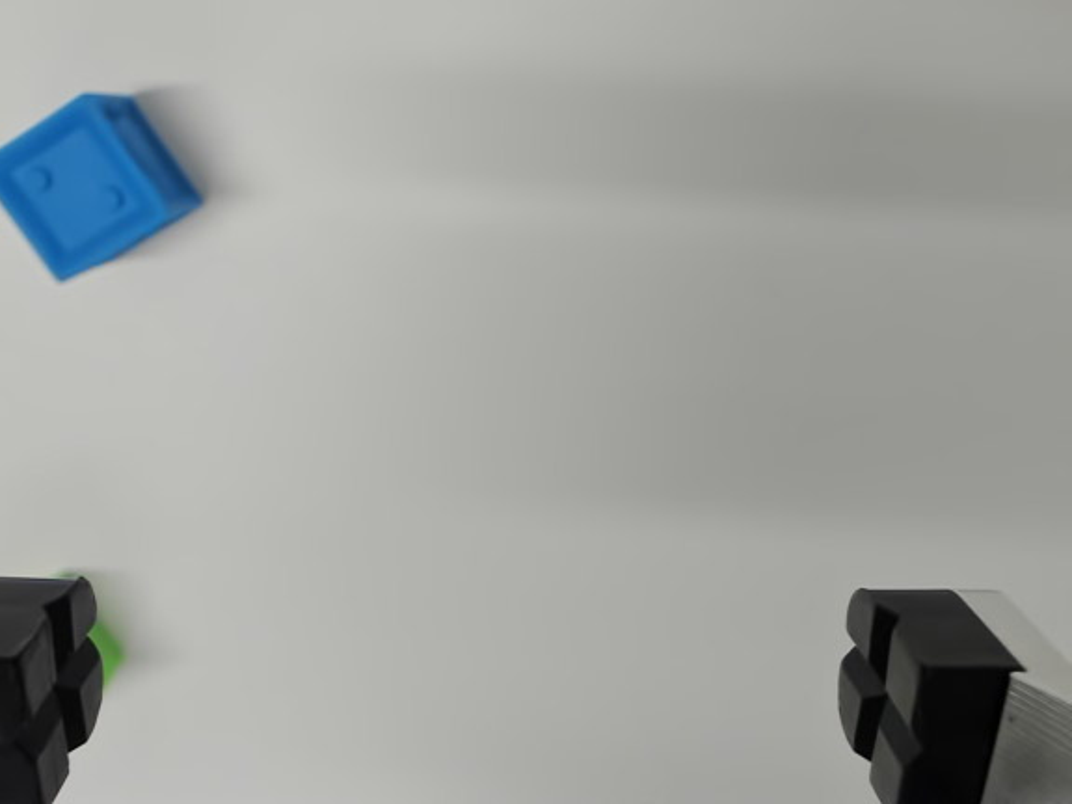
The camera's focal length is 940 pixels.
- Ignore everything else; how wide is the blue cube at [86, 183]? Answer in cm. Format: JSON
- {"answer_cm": 7.1}
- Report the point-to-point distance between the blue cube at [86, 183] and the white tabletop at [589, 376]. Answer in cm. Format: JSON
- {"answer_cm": 22.7}
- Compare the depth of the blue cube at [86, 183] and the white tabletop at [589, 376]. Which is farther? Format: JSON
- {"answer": "white tabletop"}
